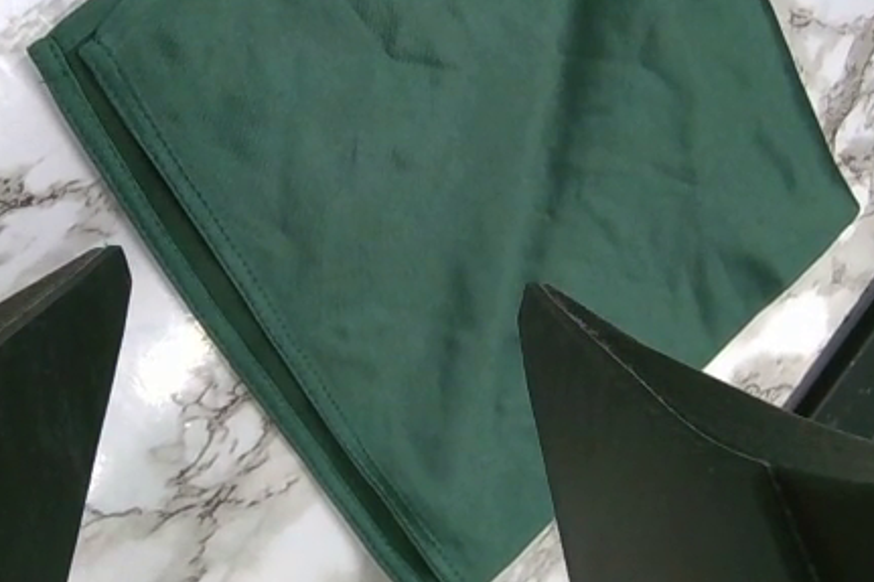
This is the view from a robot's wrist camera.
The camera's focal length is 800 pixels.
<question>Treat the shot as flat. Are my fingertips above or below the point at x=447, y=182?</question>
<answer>The fingertips appear below the point at x=447, y=182 in the shot.</answer>
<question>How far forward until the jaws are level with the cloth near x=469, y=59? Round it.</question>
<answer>The cloth near x=469, y=59: 5 in.</answer>
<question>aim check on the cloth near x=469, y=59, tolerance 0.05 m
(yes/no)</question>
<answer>no</answer>
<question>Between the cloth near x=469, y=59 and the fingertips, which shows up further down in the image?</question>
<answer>The fingertips are further down in the image.</answer>
